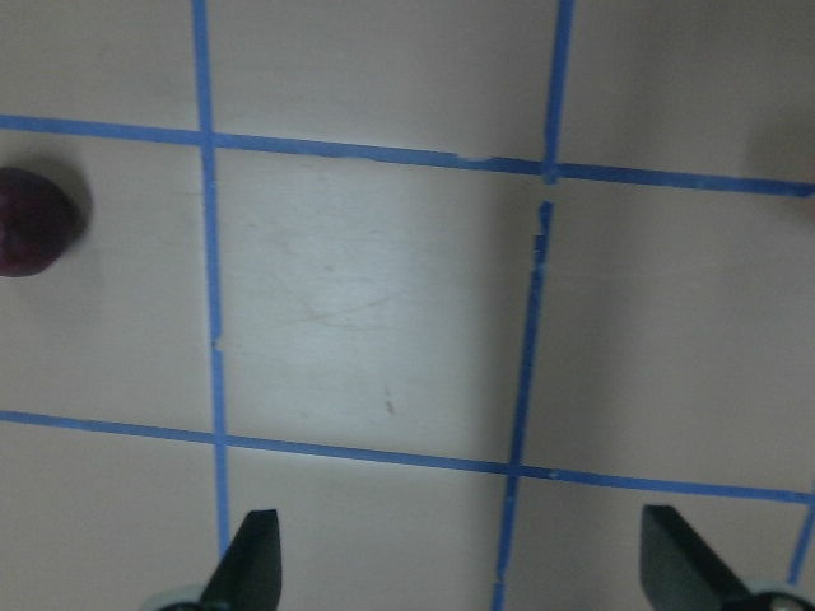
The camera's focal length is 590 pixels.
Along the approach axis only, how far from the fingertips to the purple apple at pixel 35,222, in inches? roughly 9 in
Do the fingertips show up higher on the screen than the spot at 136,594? yes
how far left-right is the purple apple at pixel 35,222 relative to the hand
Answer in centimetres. 26 cm left
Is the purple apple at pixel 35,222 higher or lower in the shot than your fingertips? higher
